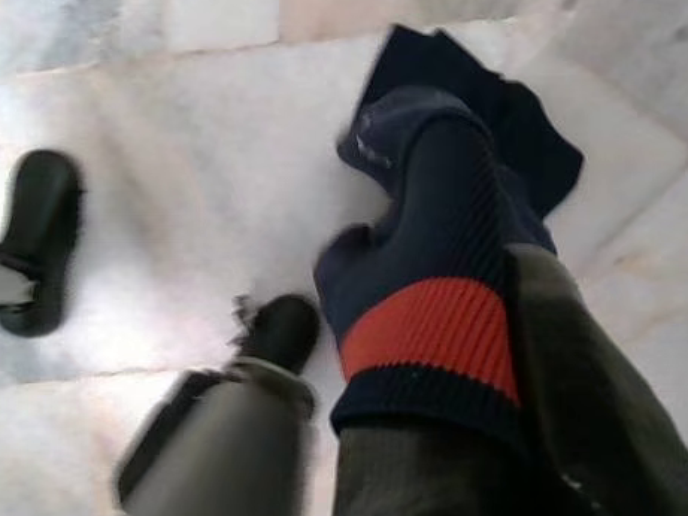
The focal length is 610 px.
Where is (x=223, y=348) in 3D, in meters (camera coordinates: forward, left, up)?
(0.654, 0.129, -0.097)

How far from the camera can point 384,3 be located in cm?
59.9

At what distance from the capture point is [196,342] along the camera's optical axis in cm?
65.5

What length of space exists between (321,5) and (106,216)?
30.8cm

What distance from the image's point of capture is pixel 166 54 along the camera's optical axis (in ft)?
2.023

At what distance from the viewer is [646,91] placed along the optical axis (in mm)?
604

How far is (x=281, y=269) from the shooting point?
0.639 metres

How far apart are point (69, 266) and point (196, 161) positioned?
17.1 cm

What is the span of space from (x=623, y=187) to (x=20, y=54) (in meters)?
0.631

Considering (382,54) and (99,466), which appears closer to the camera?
(382,54)

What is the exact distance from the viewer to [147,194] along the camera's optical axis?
0.637 m

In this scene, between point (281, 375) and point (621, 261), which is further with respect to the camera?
point (621, 261)

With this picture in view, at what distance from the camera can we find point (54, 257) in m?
0.608

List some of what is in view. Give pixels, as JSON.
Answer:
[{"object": "navy sock", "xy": [442, 261]}]

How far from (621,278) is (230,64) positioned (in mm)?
466

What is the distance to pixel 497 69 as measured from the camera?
605 millimetres

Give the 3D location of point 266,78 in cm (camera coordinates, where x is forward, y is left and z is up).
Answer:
(61.4, 7.7, 18.0)

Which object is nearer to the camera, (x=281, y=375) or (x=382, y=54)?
(x=281, y=375)
